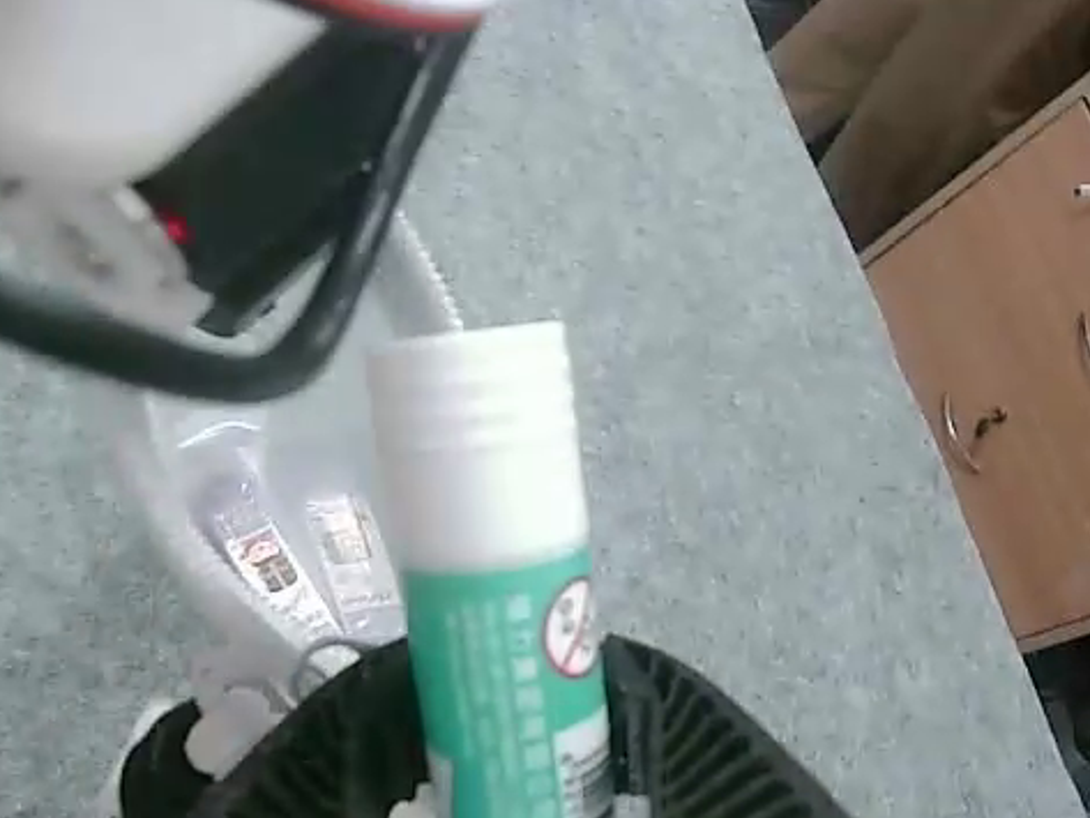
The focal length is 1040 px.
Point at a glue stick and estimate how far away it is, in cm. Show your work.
Location: (471, 406)
Edges: (424, 726), (605, 703)
Size in the image = √((605 - 424)² + (726 - 703)²) = 182 px
True size ≈ 2.1 cm
Distance = focal length · true size / size in the image = 1040 · 2.1 / 182 = 12.0 cm
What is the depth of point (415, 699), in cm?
12.6
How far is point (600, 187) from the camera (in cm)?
44.3
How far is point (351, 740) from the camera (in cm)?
11.1
